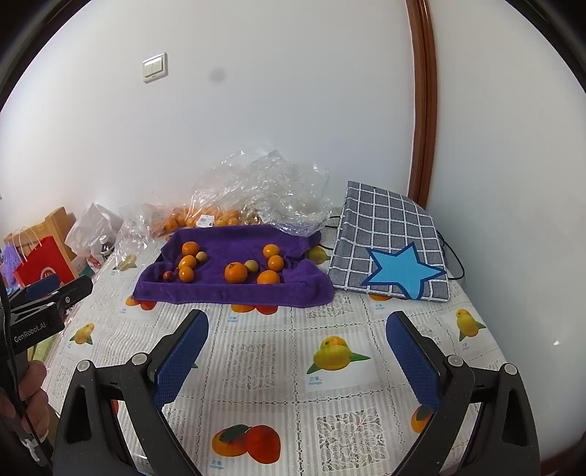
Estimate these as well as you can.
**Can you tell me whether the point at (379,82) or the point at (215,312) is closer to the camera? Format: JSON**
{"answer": "point at (215,312)"}

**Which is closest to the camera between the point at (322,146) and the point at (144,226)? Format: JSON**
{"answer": "point at (144,226)"}

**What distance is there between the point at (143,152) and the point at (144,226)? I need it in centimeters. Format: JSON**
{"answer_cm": 27.2}

